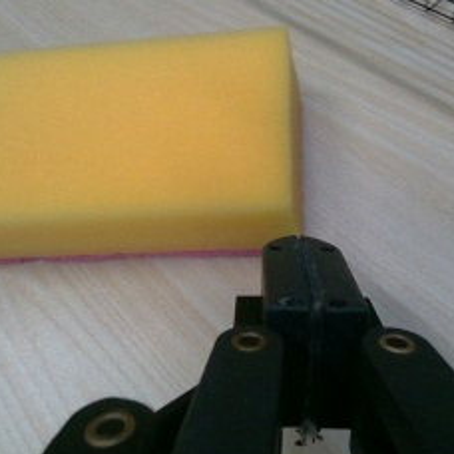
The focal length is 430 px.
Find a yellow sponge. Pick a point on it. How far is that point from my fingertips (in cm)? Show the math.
Where the fingertips would meet: pixel (288, 263), depth ≈ 11.2 cm
Yellow sponge: pixel (122, 154), depth ≈ 12.4 cm
Ahead = object depth − fingertip depth = 12.4 − 11.2 = 1.2 cm
Right of the fingertips ≈ -4.6 cm
Down from the fingertips ≈ -3.1 cm
Total distance = √(ahead² + right² + down²) = √(1.2² + (-4.6)² + (-3.1)²) = 5.7 cm
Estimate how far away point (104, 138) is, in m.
0.13
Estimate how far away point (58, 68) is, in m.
0.14
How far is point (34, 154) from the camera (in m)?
0.13
